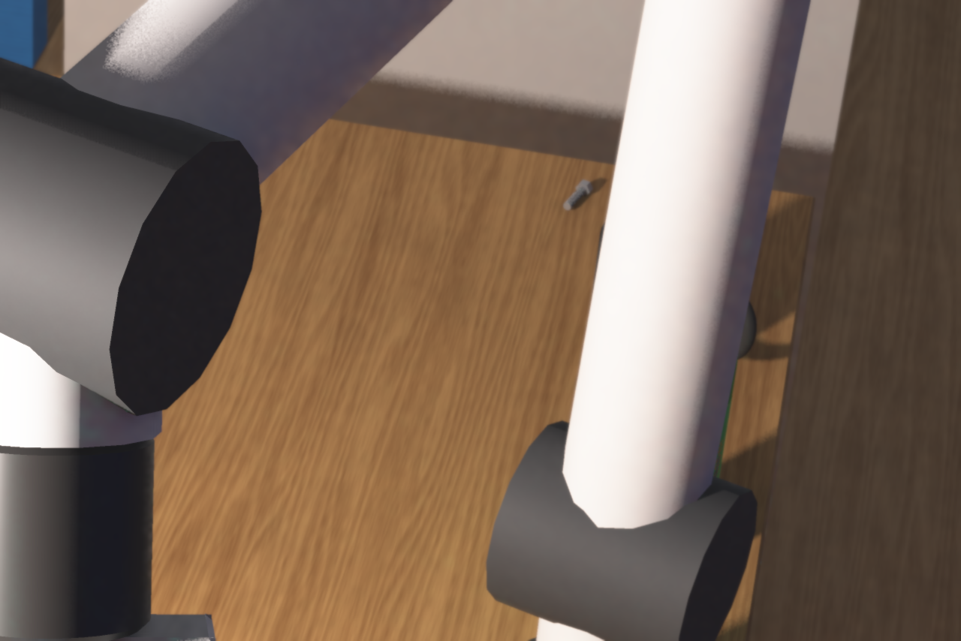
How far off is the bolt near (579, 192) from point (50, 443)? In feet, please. 3.6 feet
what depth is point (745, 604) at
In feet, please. 5.9 feet
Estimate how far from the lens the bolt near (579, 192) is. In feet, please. 6.9 feet
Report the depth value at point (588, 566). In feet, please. 5.1 feet
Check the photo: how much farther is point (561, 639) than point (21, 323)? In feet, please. 1.9 feet
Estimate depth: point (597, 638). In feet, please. 5.2 feet
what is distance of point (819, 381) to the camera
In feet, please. 9.9 feet
